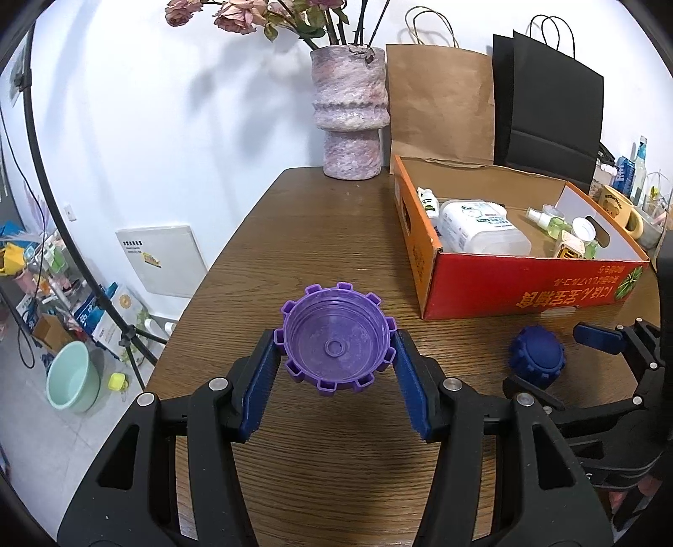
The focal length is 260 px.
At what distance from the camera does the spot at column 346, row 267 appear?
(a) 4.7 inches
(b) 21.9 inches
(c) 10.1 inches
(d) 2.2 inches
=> (c)
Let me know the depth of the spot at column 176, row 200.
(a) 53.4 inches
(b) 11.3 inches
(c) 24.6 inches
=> (c)
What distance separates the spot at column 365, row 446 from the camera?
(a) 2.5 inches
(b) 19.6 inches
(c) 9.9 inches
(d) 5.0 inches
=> (d)
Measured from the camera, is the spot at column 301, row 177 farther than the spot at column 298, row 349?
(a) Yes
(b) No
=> (a)
